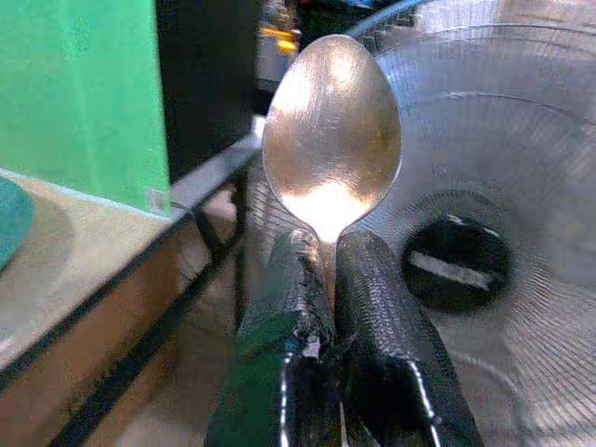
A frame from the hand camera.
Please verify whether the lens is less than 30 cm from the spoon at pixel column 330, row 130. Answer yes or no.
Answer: yes
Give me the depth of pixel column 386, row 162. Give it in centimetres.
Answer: approx. 11.1 cm
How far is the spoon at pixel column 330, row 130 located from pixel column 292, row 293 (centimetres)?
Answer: approx. 6.2 cm
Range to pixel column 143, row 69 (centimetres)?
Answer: approx. 28.0 cm
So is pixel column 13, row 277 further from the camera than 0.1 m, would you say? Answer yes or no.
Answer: yes
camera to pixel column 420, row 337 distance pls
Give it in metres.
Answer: approx. 0.061 m
